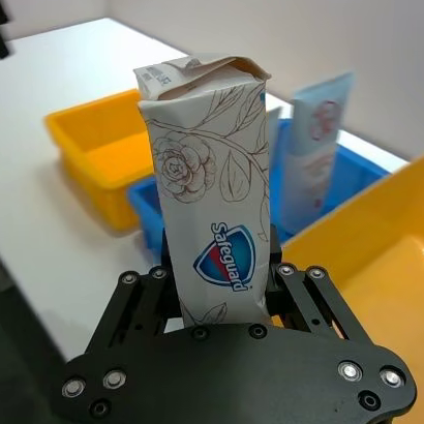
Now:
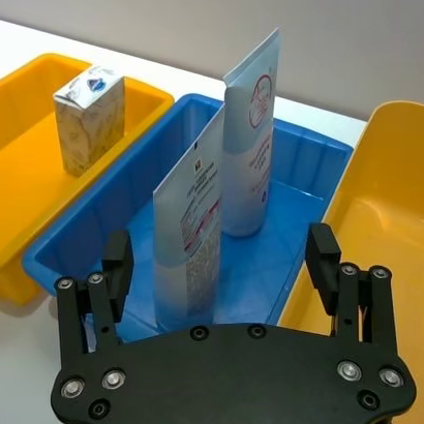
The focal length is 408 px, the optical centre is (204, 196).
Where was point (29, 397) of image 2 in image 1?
[103, 286]
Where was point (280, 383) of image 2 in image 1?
on the gripper
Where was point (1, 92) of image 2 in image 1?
hidden
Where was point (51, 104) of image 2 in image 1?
hidden
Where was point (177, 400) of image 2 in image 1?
on the gripper
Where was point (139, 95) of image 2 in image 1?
hidden
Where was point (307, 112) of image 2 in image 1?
[396, 162]
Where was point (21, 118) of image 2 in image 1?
hidden
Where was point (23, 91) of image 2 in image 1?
hidden
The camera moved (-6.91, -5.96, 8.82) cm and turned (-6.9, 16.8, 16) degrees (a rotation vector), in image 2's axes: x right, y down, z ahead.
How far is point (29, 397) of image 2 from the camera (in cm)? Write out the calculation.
Match in image 1: (103, 286)
Lens distortion: small
With the camera's turn undone = (103, 286) rotated by (6.9, -16.8, -16) degrees = (-6, 287)
Disparity in y = 287 − 397 = -110 px
Pixels from centre = 287 − 196 = 91 px
Depth = (focal length × move down − pixels from centre × move ahead) / disparity = (408 × (-5.96) − 91 × 8.82) / (-110) = (-2431.68 − 802.62) / (-110) = -3234.3 / (-110) = 29.4 cm
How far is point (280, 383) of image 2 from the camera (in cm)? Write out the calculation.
Match in image 1: it moves with the camera, so can't triangulate
Depth ≈ 10.3 cm
